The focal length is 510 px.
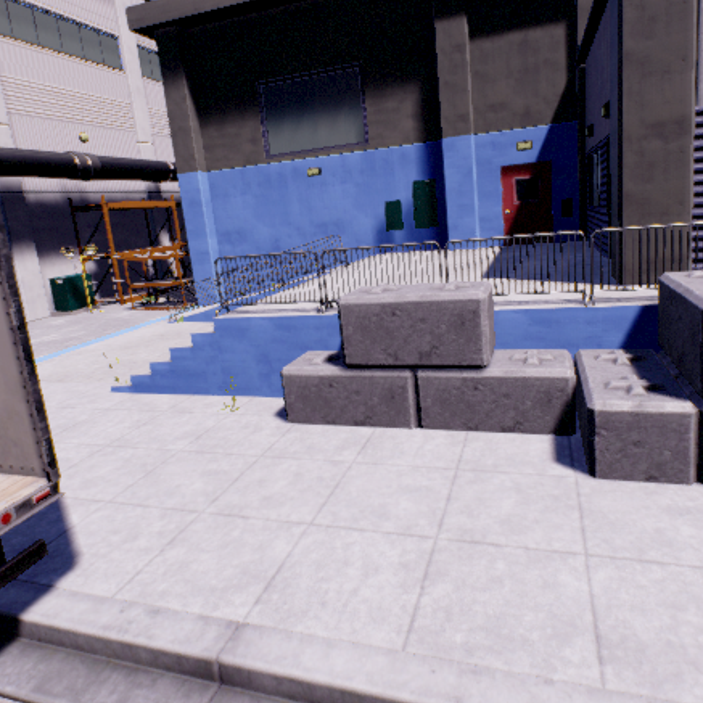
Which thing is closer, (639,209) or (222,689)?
(222,689)

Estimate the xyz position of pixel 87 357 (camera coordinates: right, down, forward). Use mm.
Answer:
(-6783, 96, 13597)

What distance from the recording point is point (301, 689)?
3.62 meters

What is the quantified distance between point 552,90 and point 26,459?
15.7 metres

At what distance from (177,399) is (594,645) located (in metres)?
7.50

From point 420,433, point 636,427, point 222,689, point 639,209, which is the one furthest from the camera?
point 639,209

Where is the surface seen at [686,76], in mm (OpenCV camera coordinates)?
(4751, -3916, 6817)

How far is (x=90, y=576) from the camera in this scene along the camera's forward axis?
4.87 meters

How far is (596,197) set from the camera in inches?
532

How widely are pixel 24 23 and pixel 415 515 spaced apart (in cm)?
2547

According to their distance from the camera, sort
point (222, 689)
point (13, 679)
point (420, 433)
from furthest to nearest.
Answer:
point (420, 433), point (13, 679), point (222, 689)

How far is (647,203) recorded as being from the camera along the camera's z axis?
7.45 metres

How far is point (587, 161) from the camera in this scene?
45.9ft

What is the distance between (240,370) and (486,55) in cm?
1235

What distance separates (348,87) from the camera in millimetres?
16623

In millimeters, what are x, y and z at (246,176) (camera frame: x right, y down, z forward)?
(-3850, -6541, 18658)

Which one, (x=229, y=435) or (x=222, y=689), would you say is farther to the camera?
(x=229, y=435)

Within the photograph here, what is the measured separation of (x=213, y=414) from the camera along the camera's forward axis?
8426 millimetres

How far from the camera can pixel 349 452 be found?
660 centimetres

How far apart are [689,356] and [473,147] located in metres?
12.1

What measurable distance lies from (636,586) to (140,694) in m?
3.66

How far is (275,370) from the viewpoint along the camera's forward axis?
344 inches

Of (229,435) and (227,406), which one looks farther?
(227,406)
